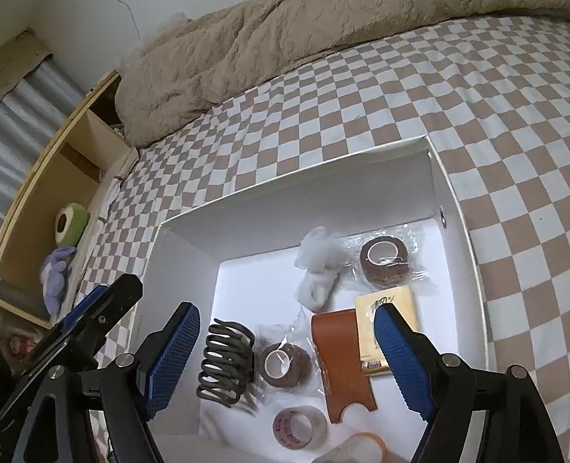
1. Please determine whether the spot at (186, 131) is closer to the camera than the spot at (362, 410). Answer yes or no.
No.
2. farther from camera: the spot at (200, 145) than the spot at (343, 319)? Answer yes or no.
Yes.
3. checking depth order, the spot at (144, 234) or the spot at (204, 385) nearer the camera? Answer in a sentence.
From the camera's viewpoint, the closer of the spot at (144, 234) and the spot at (204, 385) is the spot at (204, 385).
4. the depth at the spot at (202, 426)? Answer in a sentence.
The distance from the camera to the spot at (202, 426) is 26.1 centimetres.
